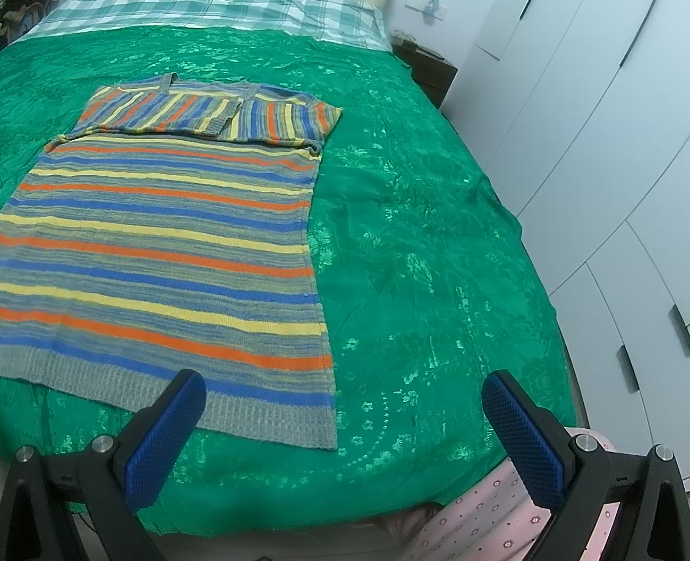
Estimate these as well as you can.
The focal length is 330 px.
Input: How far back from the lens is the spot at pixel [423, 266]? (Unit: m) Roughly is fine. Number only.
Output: 0.30
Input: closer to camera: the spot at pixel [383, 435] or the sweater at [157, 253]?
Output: spot at pixel [383, 435]
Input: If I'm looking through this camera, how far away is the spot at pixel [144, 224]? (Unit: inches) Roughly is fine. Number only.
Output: 10
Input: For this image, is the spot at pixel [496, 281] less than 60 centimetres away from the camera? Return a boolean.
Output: True
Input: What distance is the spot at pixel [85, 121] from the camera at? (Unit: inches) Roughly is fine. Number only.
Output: 12
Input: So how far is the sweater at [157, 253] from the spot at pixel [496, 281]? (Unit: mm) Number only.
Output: 323
